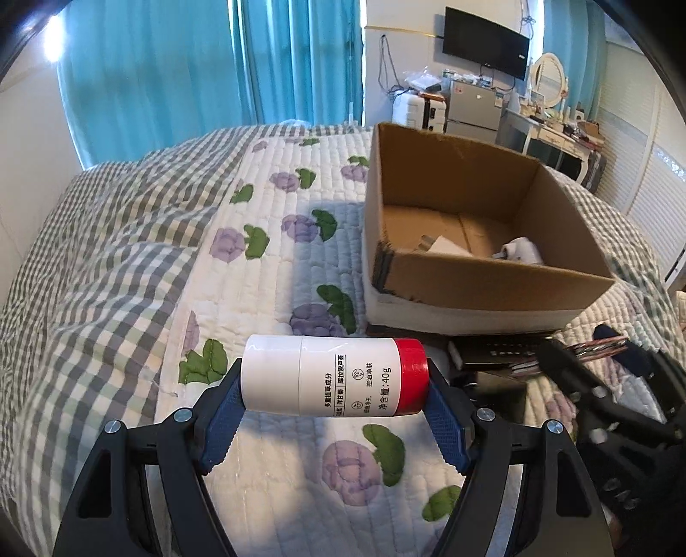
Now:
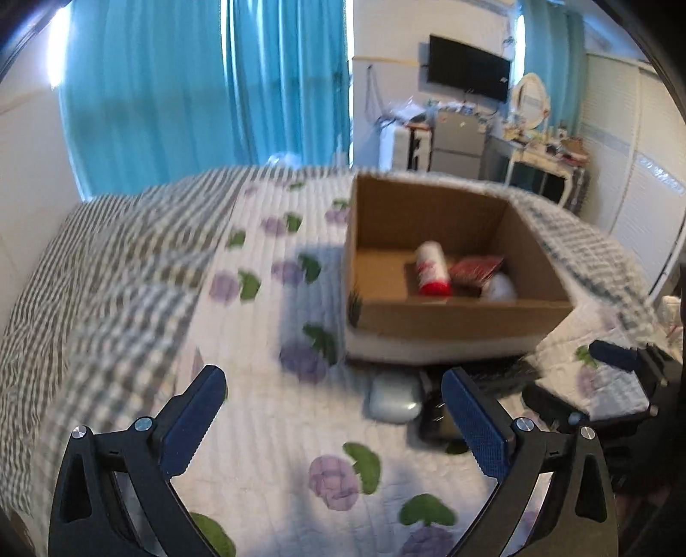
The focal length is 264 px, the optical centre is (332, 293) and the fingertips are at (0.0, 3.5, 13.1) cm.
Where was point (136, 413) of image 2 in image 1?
[117, 393]
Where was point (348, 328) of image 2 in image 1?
[370, 291]
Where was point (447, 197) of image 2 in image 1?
[478, 155]
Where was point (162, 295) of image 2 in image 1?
[156, 254]
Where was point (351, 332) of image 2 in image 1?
[373, 296]
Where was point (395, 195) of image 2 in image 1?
[422, 149]
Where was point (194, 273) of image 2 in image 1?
[195, 229]
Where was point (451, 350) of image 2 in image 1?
[483, 322]
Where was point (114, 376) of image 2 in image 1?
[94, 348]
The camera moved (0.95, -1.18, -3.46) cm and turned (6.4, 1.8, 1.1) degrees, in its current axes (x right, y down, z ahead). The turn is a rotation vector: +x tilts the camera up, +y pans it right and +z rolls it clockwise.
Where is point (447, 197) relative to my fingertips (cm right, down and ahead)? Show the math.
In image 1: (478, 155)
Lens distortion: too large to triangulate
Depth: about 29.5 cm
Right of the camera: about 14.5 cm
Down from the camera: about -12.1 cm
Offset = (right, down, depth) - fingertips = (14.5, -12.1, 29.5) - (0.0, 3.5, 13.1) = (14.5, -15.6, 16.4) cm
Between the fingers? no
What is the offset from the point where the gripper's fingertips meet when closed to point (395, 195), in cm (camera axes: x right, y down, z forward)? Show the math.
In image 1: (422, 149)
Lens distortion: too large to triangulate
Depth: about 29.8 cm
Right of the camera: about 7.7 cm
Down from the camera: about -11.9 cm
Offset = (right, down, depth) - fingertips = (7.7, -11.9, 29.8) - (0.0, 3.5, 13.1) = (7.7, -15.4, 16.7) cm
Between the fingers? no
